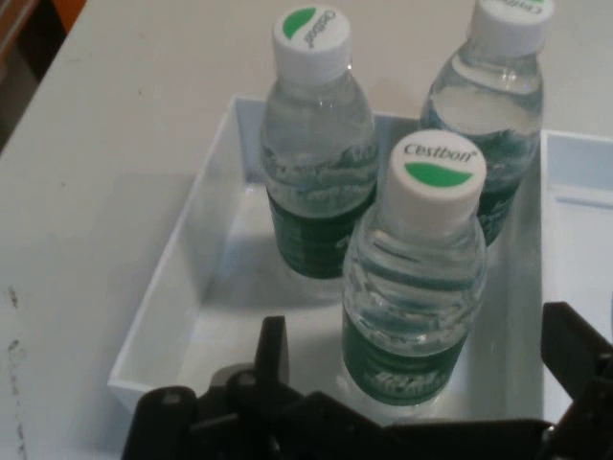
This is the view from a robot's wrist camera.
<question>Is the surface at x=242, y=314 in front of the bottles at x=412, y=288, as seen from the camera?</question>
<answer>No.</answer>
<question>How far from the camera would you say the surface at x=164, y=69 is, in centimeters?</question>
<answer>The surface at x=164, y=69 sits 50.1 cm from the camera.</answer>
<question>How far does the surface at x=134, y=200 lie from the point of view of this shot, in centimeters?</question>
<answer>The surface at x=134, y=200 sits 42.1 cm from the camera.</answer>
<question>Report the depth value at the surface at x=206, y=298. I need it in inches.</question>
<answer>From where the picture was taken, the surface at x=206, y=298 is about 14.7 in away.</answer>
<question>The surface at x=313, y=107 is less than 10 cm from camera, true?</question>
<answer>No.</answer>
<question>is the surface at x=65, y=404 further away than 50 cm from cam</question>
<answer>No.</answer>
